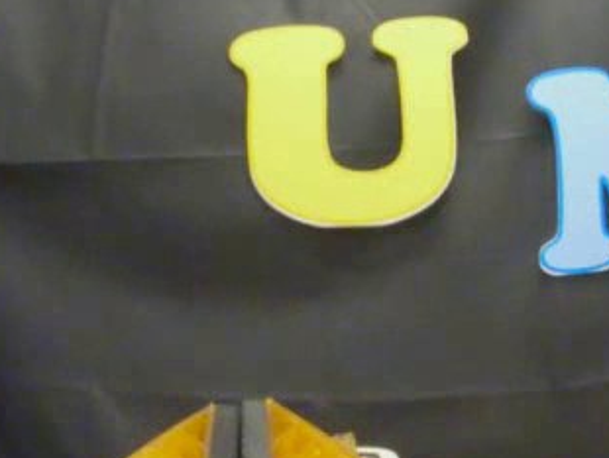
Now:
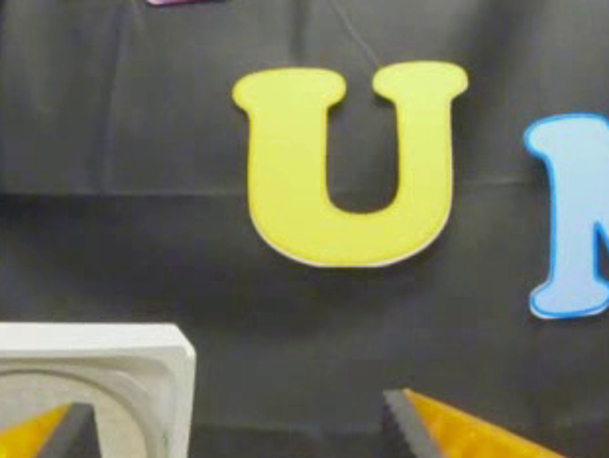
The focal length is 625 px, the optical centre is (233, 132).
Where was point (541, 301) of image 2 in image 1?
[550, 258]
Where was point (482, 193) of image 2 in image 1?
[486, 149]
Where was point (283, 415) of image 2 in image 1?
[289, 384]
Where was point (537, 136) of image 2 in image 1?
[539, 90]
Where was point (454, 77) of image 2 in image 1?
[454, 32]
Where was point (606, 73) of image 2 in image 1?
[604, 29]
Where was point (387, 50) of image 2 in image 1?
[385, 6]
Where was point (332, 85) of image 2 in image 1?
[331, 42]
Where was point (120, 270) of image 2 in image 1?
[116, 237]
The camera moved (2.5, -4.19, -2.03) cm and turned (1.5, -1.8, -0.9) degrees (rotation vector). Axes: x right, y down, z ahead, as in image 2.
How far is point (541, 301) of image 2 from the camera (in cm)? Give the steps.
Match in image 1: (550, 258)
Lens distortion: too large to triangulate
Depth by eye: about 72.7 cm
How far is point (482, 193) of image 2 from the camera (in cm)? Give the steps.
Match in image 1: (486, 149)
Lens distortion: too large to triangulate
Depth by eye: about 79.9 cm
